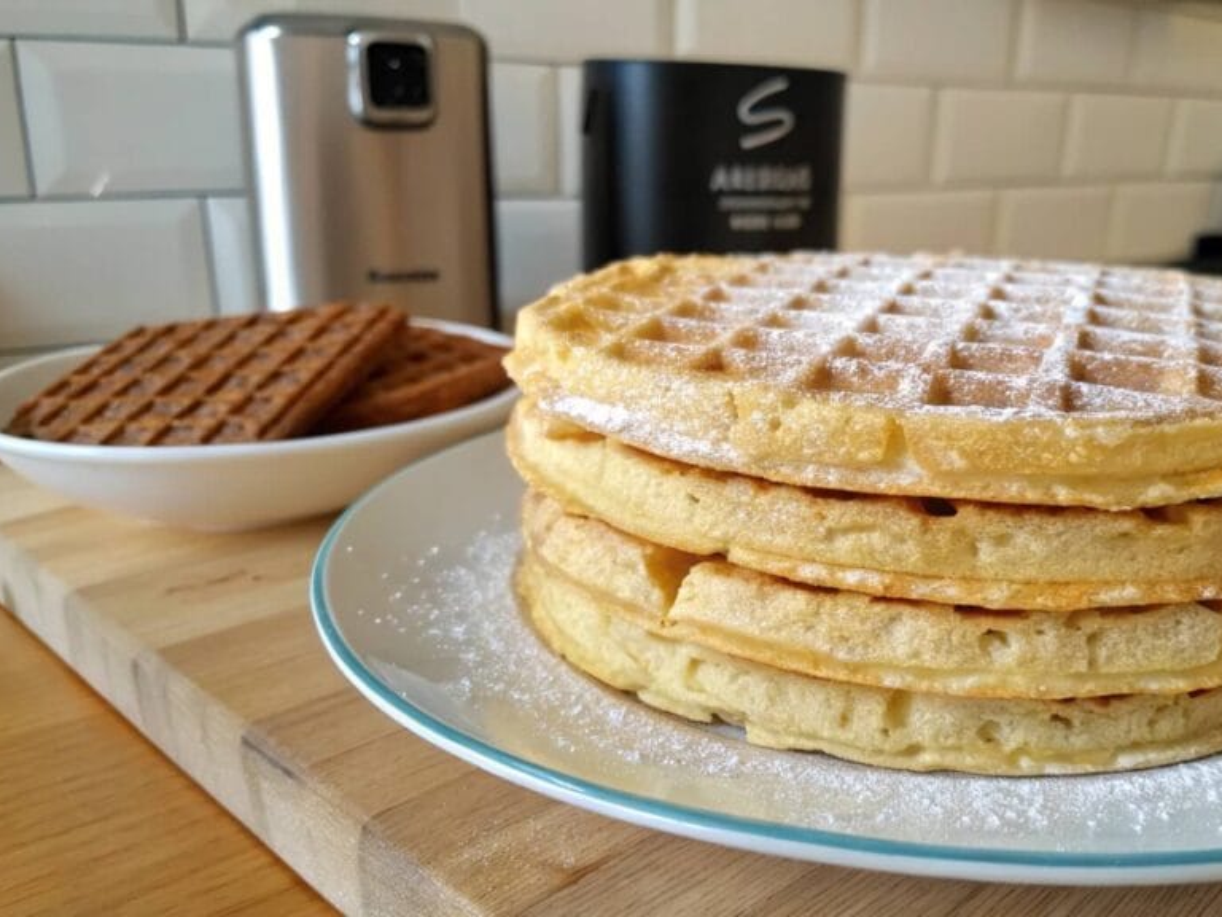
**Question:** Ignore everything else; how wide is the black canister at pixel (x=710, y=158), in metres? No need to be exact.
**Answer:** 0.09 meters

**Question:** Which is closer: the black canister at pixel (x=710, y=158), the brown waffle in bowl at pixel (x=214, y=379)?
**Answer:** the brown waffle in bowl

